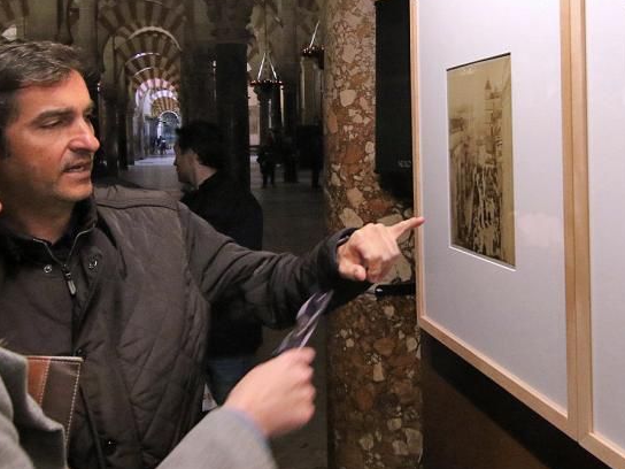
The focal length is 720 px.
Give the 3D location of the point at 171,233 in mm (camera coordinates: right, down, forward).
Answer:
(-304, -5, 1621)

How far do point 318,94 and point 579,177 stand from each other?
567 inches

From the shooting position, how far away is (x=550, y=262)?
3.89ft

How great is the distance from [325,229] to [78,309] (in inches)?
54.1

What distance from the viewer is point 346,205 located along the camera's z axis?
2.48m

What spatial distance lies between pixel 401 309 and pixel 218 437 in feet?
5.62

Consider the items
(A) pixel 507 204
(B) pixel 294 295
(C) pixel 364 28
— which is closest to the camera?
(A) pixel 507 204

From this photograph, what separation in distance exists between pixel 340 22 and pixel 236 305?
1.16 meters

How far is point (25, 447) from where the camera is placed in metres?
0.93

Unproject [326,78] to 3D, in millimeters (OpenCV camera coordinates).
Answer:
(56, -558, 2551)

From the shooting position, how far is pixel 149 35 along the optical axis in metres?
20.6

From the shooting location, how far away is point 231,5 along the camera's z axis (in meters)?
6.50

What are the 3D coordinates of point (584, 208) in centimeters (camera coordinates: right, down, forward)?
(41, -4, 107)

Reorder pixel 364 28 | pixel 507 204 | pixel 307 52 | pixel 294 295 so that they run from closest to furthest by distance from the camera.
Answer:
1. pixel 507 204
2. pixel 294 295
3. pixel 364 28
4. pixel 307 52

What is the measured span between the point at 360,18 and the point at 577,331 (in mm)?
1596

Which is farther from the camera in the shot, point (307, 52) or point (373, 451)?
point (307, 52)

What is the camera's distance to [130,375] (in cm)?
148

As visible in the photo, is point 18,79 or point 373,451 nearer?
point 18,79

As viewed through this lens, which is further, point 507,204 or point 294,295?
point 294,295

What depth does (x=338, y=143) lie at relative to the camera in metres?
2.50

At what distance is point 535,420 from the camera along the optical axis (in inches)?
55.3

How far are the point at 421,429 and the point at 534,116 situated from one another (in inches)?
64.3

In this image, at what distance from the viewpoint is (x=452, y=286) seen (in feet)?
5.32
